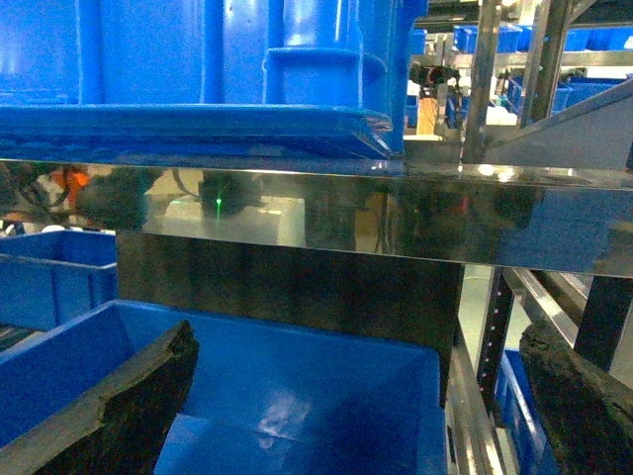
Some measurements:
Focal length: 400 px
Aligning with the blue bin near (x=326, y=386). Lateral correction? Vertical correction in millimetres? Shift 7 mm left and 332 mm down.
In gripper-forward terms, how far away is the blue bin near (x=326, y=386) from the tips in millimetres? The blue bin near (x=326, y=386) is 269 mm ahead.
